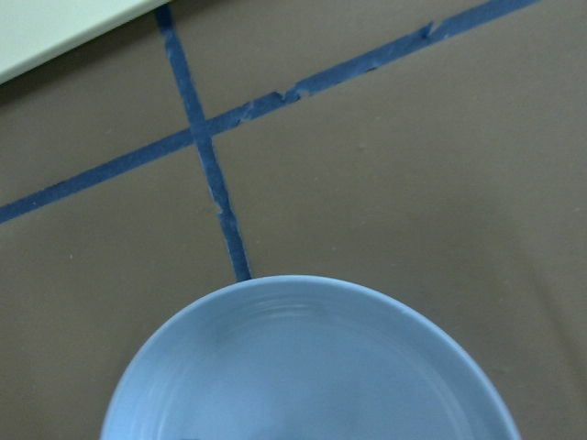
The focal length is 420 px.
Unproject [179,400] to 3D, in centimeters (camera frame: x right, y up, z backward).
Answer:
(-6.1, -9.6, -22.3)

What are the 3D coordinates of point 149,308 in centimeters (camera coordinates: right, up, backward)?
(-8.2, -5.0, -23.8)

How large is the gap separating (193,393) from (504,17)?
248mm

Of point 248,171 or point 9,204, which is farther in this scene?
point 9,204

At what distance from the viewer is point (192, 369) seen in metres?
0.222

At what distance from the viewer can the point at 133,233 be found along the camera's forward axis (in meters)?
0.243

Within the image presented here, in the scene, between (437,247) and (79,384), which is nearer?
(437,247)

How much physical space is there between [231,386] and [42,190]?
0.163 meters

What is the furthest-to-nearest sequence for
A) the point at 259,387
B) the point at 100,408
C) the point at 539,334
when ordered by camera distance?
the point at 100,408
the point at 259,387
the point at 539,334

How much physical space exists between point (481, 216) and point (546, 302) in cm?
4.9

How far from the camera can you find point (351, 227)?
217mm

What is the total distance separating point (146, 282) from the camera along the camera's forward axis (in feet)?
0.785

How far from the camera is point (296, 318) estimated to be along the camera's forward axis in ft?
0.699

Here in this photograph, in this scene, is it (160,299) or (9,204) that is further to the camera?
(9,204)

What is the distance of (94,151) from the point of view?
0.821 feet

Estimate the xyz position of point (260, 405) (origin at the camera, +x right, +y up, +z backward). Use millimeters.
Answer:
(-18, -96, -218)

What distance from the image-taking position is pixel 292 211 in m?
0.224

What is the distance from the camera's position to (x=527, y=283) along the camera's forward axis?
0.651 feet

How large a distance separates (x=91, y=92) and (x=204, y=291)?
138 mm

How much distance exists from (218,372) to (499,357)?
0.138 metres

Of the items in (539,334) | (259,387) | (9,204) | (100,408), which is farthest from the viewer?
(9,204)

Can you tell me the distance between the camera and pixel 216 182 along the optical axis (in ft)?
0.768

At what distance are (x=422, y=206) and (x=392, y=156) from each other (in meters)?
0.030
